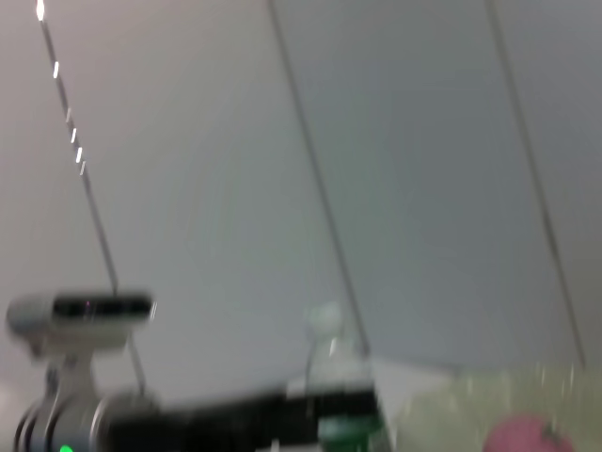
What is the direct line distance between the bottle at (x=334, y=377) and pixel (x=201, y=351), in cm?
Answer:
approx. 46.1 cm
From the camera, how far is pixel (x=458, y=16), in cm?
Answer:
approx. 63.8 cm
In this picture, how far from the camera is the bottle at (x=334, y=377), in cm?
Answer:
approx. 44.7 cm
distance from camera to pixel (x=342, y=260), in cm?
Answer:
approx. 95.1 cm
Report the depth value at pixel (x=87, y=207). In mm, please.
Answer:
approx. 830 mm
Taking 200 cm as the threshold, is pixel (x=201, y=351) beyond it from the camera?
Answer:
nope
